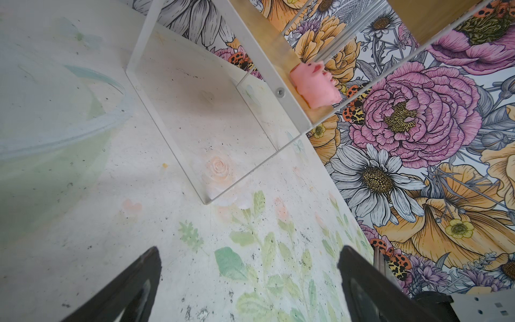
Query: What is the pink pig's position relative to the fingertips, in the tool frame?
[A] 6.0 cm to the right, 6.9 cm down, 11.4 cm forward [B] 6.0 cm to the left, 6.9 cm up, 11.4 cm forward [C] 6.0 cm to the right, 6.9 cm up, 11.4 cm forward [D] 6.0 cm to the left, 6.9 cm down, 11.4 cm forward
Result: [C] 6.0 cm to the right, 6.9 cm up, 11.4 cm forward
